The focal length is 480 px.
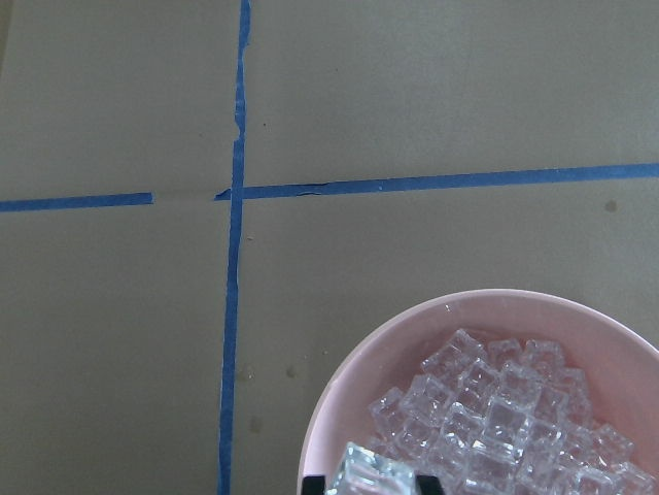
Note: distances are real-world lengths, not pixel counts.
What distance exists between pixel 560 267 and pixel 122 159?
0.356 m

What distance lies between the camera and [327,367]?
1.121ft

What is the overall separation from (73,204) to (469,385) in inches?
13.45

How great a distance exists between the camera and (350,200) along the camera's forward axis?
1.200 feet

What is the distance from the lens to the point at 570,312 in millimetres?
238

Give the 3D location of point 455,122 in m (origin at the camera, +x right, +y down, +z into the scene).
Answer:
(0.096, -0.095, 0.366)

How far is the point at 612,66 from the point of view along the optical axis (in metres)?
0.358

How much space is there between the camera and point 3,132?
427mm

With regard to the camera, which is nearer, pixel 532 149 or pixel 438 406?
pixel 438 406

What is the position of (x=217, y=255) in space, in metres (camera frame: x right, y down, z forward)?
(-0.088, 0.007, 0.372)

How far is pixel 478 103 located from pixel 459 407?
0.226 meters

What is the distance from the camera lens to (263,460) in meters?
0.334

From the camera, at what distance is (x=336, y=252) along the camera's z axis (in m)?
0.359

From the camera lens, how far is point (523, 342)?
0.287 meters

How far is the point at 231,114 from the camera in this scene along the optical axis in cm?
39.6

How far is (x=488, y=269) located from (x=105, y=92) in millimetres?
356

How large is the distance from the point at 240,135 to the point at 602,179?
0.277 meters

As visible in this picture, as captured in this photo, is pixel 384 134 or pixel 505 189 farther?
pixel 384 134

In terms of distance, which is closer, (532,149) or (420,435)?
(420,435)

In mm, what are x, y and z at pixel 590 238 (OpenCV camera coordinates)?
(183, -5, 334)

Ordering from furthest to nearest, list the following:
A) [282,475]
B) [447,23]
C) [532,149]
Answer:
[447,23], [532,149], [282,475]

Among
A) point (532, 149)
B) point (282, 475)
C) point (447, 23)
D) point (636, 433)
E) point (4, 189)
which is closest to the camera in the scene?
point (636, 433)

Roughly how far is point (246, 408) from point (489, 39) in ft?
1.111
